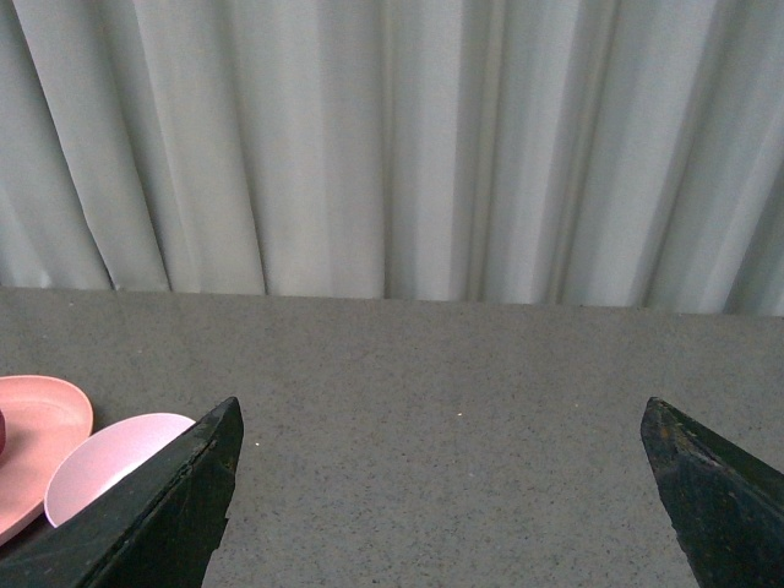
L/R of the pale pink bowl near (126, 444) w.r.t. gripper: left
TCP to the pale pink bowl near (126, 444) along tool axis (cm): 23.4
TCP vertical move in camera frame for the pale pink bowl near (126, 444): down
